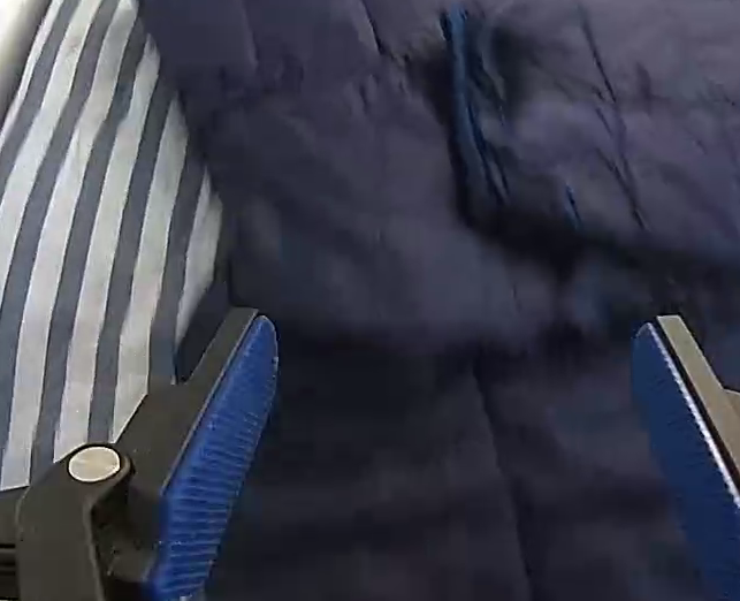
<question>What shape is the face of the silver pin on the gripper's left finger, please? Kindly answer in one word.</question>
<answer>Round</answer>
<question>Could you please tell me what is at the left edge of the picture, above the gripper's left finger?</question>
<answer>It is a piece of fabric with white and grey-blue stripes.</answer>
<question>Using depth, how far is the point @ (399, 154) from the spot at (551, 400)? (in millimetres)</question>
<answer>~110 mm.</answer>
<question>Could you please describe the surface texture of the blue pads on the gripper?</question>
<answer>The blue pads are covered in fine parallel ridges.</answer>
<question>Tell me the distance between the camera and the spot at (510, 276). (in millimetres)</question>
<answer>~254 mm.</answer>
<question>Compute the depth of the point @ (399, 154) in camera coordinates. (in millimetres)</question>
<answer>~273 mm.</answer>
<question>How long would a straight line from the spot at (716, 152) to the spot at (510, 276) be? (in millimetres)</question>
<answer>~115 mm.</answer>
